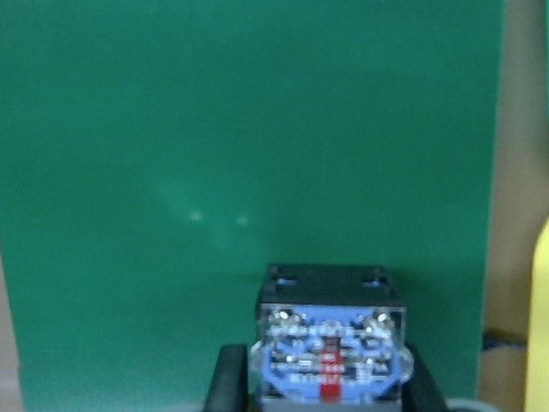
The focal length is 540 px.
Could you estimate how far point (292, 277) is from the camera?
0.484 ft

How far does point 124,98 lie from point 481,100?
0.330 feet

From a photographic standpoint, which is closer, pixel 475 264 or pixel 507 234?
pixel 475 264

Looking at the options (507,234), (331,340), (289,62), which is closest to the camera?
(331,340)

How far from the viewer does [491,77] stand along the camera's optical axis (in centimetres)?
14.8

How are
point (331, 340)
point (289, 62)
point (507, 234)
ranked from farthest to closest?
point (507, 234), point (289, 62), point (331, 340)

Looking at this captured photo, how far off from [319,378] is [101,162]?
86 mm

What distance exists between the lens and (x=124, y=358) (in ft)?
0.575

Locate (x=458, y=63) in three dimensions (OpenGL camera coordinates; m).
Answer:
(0.051, 0.040, -0.147)

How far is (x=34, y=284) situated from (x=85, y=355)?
0.028 metres

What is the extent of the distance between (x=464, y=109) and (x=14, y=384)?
0.239 meters

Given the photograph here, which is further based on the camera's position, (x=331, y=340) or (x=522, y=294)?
(x=522, y=294)

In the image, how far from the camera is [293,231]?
163 mm

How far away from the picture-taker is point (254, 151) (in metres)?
0.155

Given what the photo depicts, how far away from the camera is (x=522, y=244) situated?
238 mm

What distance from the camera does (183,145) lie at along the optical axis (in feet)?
0.508

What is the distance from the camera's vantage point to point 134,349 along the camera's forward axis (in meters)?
0.174

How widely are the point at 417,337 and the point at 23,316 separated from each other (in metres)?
0.123

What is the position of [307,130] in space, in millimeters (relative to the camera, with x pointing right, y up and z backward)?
(10, 22, -153)

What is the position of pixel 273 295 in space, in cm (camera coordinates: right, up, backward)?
(0.0, -2.2, -13.5)

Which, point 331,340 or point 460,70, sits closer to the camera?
point 331,340

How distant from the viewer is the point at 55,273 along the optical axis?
167 millimetres
